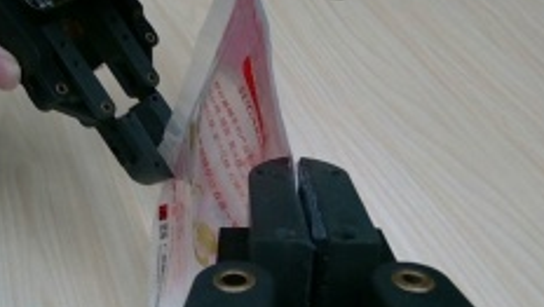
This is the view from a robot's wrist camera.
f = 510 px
point 345,144 camera range: 378 millimeters
distance from point 113,181 to point 104,249: 51 millimeters
spatial distance point 345,144 to point 34,294: 230 millimeters
